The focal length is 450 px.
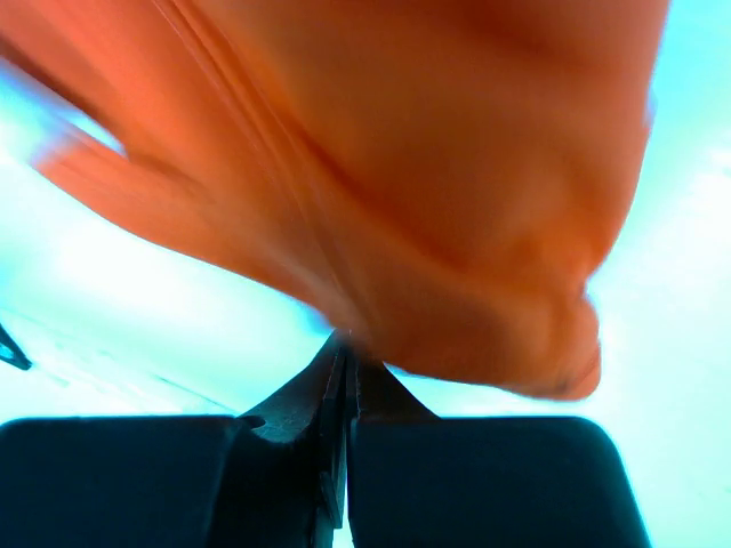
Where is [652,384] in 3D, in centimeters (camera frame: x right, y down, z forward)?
(8.3, 3.1, 13.0)

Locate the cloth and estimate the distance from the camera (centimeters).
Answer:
(435, 194), 11.2 centimeters

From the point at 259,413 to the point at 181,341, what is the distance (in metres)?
0.168

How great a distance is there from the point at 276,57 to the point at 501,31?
1.99 inches

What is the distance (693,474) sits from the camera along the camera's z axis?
15.2 cm

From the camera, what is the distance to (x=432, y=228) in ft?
0.385

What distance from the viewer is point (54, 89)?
0.140 meters

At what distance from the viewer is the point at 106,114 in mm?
138

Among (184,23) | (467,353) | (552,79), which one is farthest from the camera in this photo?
(467,353)

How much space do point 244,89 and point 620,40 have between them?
0.083 metres

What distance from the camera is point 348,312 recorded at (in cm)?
14.1

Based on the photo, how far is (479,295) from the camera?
0.120 metres

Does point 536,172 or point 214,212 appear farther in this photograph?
point 214,212

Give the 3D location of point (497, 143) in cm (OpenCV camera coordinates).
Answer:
(2.8, -2.9, 9.9)

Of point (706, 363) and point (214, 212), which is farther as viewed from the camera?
point (214, 212)

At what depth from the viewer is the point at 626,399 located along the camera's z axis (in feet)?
0.453

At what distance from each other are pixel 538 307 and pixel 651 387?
0.047 m

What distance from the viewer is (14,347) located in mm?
330
